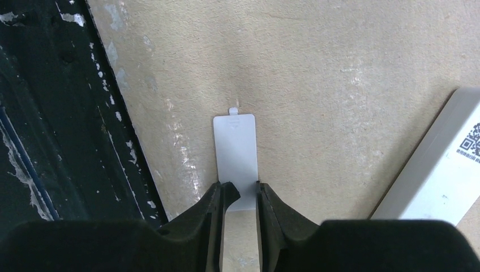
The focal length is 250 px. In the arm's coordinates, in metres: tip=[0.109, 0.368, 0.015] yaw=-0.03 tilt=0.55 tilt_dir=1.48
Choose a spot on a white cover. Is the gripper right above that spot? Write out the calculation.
White cover: pixel (235, 147)
Going straight down, the gripper lands at: (241, 180)
Offset right in the picture ≈ -0.004 m
Offset up in the picture ≈ 0.021 m
Picture right, in the arm's axes = (cos(yaw), sin(yaw)) = (cos(-0.03), sin(-0.03)) = (1.000, -0.030)
Picture up, in the arm's axes = (-sin(yaw), cos(yaw)) = (0.030, 1.000)
Move = offset right × picture right + offset up × picture up = -0.004 × (1.000, -0.030) + 0.021 × (0.030, 1.000) = (-0.003, 0.021) m
Target = tip + move = (0.109, 0.368) + (-0.003, 0.021) = (0.106, 0.389) m
Length of the move = √((-0.003)² + 0.021²) = 0.021 m
Lined up (within 0.02 m)? 0.021 ≥ 0.02, so no
